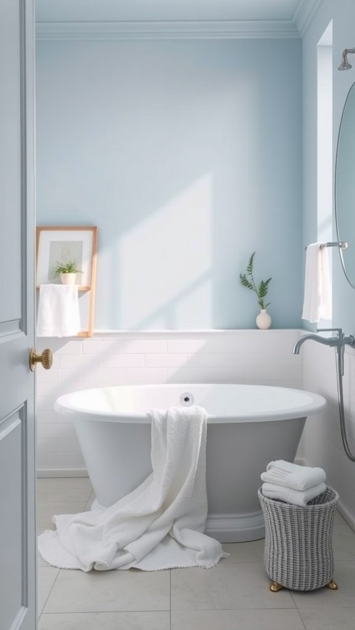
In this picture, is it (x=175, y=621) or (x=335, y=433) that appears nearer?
(x=175, y=621)

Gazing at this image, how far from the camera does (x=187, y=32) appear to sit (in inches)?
163

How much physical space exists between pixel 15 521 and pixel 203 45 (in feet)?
11.3

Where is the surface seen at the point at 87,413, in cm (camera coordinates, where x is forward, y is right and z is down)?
(296, -41, 46)

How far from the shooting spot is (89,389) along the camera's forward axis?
373cm

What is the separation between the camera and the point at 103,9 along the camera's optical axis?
394cm

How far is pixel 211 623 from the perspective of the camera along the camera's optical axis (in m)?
2.28

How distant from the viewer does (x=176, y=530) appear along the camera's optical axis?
2.88m

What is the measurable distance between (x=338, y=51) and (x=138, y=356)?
7.00 ft

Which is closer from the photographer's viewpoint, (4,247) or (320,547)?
(4,247)

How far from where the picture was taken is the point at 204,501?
296cm

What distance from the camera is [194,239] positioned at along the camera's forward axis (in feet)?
13.9

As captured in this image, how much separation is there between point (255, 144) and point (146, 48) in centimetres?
94

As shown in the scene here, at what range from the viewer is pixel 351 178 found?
3.15m

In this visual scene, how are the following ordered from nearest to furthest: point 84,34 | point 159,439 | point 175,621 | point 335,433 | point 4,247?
1. point 4,247
2. point 175,621
3. point 159,439
4. point 335,433
5. point 84,34

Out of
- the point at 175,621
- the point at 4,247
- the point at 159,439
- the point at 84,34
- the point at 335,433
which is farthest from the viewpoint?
the point at 84,34

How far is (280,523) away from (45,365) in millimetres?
1255

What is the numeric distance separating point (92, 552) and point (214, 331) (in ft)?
5.81

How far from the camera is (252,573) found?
8.77 feet

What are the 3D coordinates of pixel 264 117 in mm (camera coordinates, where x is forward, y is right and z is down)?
(4195, 570, -1296)

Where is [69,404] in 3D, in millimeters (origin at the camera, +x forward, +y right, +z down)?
(3170, -535, 443)

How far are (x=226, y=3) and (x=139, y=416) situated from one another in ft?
8.54

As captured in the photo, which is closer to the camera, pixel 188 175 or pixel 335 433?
pixel 335 433
